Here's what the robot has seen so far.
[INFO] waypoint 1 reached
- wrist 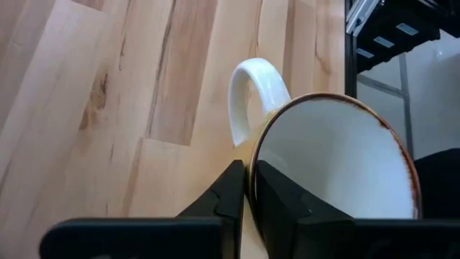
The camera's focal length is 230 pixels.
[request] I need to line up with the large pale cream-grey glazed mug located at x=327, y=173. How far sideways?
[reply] right 4.4 centimetres
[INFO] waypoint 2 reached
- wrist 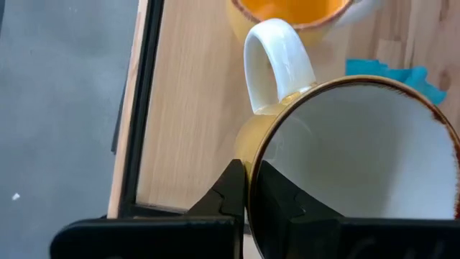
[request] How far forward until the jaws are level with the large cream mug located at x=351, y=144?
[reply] 1.7 centimetres
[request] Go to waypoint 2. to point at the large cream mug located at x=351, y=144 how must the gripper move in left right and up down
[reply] right 5.4 centimetres, up 0.7 centimetres
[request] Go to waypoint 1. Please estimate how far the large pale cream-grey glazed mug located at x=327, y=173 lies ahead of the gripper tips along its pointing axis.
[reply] 1.8 centimetres
